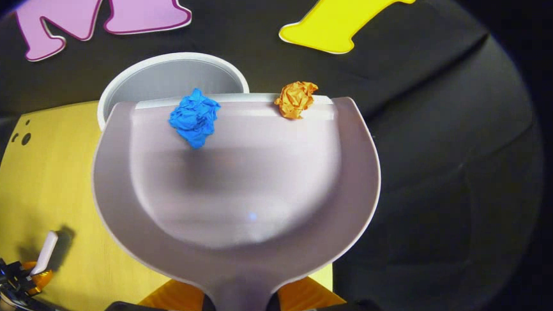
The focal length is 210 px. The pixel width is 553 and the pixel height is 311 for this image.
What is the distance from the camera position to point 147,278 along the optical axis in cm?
30.7

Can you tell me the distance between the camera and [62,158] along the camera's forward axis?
34.8cm

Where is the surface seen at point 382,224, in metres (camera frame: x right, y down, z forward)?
(0.444, 0.295, 0.705)

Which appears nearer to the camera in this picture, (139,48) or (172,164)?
(172,164)

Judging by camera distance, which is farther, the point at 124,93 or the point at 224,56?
the point at 224,56

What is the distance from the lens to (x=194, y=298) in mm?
74

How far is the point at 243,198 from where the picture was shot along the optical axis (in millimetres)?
165

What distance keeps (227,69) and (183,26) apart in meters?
0.12

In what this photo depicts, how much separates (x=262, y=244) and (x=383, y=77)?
0.56 meters

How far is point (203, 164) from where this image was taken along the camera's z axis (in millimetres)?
167

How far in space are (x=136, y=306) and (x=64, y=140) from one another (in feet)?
2.23

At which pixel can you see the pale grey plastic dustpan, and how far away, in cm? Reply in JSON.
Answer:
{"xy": [235, 193], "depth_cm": 16.5}

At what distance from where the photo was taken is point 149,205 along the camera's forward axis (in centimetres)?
14.2

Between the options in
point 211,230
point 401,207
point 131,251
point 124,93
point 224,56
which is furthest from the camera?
point 401,207

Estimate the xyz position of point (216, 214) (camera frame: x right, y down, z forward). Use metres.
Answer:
(-0.047, 0.055, 0.154)

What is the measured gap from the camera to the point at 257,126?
0.18 metres

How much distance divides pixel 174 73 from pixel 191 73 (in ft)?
0.12

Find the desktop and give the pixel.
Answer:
(44, 193)

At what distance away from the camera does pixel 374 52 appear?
1.205ft
